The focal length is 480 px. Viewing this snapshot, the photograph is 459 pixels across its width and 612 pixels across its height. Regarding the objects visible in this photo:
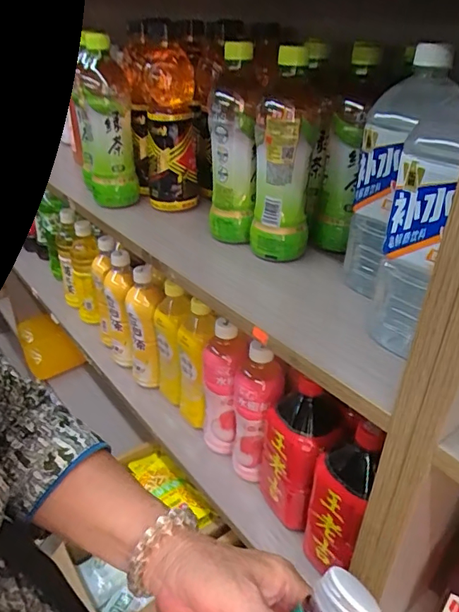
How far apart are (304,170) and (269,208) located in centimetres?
5.4

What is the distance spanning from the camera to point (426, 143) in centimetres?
33.5

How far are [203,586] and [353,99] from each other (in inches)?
17.06

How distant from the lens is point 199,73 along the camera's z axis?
0.626 meters

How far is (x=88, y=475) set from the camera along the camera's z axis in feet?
1.152

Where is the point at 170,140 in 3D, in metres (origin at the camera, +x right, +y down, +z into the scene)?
(-0.074, -0.207, 0.606)

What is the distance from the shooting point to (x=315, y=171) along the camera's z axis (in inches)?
21.46

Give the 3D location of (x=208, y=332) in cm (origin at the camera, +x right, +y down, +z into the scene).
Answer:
(-2.8, 3.6, 65.6)

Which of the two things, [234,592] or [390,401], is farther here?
[390,401]

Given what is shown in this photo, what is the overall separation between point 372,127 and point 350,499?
341 mm

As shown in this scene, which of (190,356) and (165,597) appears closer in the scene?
(165,597)

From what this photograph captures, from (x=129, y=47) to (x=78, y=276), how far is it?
0.427 meters

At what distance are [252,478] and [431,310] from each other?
1.430 feet

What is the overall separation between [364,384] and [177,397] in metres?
0.434

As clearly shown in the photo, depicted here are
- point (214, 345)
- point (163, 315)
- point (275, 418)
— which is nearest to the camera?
point (275, 418)

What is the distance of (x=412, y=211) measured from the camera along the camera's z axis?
1.112 ft

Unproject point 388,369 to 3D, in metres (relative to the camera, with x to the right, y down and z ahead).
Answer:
(0.125, 0.051, 0.383)

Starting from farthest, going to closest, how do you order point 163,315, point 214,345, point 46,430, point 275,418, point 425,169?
point 163,315 → point 214,345 → point 275,418 → point 46,430 → point 425,169

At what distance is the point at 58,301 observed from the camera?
45.92 inches

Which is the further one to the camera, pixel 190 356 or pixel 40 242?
pixel 40 242

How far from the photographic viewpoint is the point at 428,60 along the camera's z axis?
0.345 m

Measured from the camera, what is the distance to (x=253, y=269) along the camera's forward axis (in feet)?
1.733

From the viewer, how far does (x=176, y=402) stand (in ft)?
2.503
